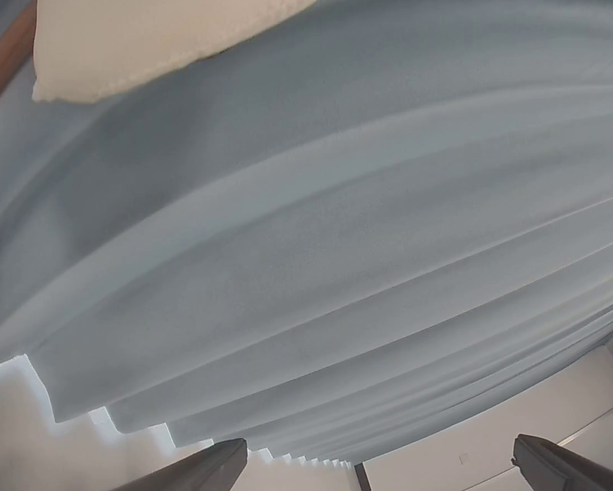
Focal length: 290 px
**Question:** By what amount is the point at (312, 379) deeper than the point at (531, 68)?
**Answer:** 43.5 cm

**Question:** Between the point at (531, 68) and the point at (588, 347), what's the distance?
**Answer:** 249.5 cm

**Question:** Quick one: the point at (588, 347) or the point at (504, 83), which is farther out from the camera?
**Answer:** The point at (588, 347)

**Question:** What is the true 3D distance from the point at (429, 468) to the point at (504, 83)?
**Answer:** 270.6 cm

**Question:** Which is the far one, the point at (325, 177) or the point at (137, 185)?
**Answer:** The point at (325, 177)

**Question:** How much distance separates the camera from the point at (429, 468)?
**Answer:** 181.5 cm

